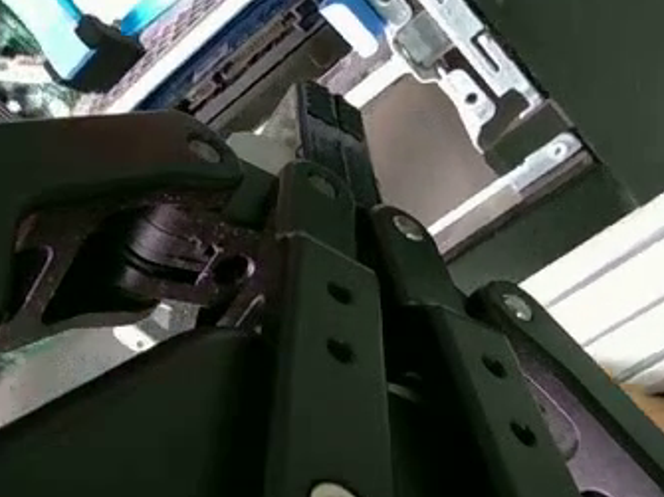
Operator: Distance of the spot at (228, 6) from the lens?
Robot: 19.4 centimetres
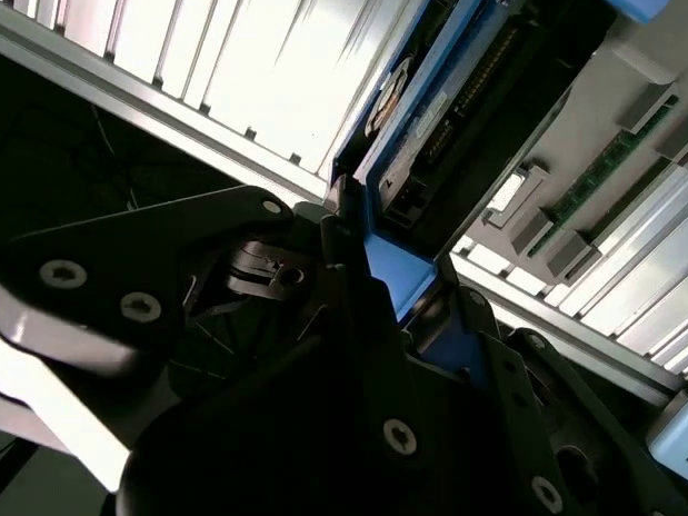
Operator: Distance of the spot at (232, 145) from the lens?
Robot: 35.0 centimetres
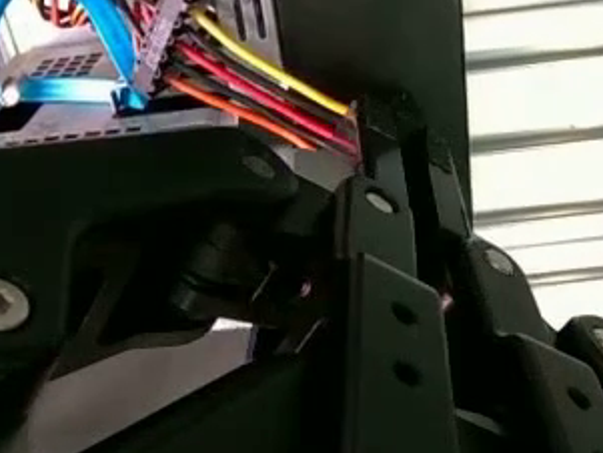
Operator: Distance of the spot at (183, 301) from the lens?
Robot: 11.2 centimetres
